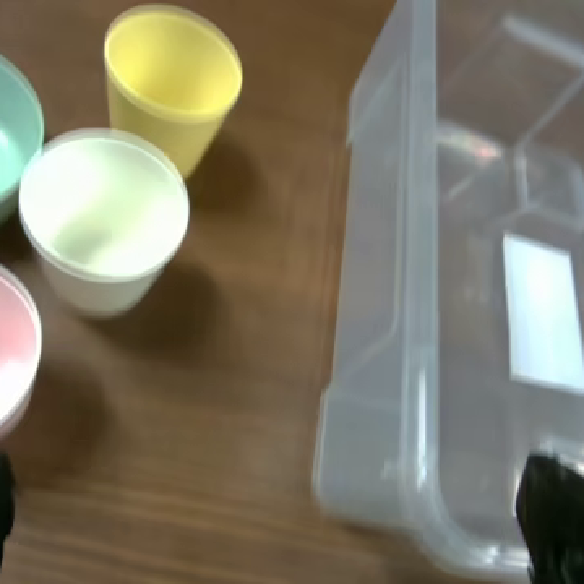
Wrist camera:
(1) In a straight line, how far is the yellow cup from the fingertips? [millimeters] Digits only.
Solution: 297
